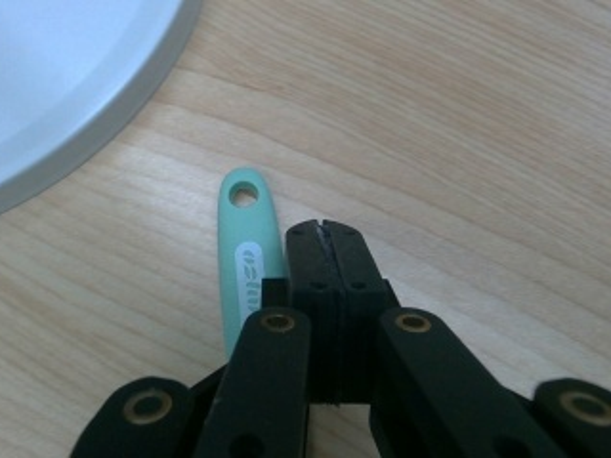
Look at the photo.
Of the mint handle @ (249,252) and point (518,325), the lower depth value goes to the mint handle @ (249,252).
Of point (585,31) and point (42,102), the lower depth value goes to point (42,102).
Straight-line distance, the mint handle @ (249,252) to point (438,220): 2.3 inches.
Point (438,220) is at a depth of 4.7 inches.
